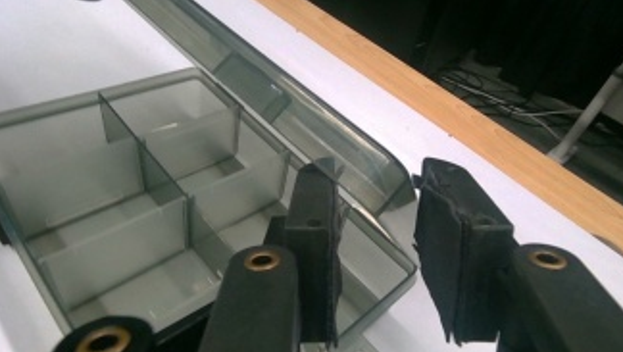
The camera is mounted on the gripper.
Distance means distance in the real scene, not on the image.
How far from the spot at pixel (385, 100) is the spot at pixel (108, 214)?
That's roughly 24.4cm.
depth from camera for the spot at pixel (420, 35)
Somewhere near 143.9cm.
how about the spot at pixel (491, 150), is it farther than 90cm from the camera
no
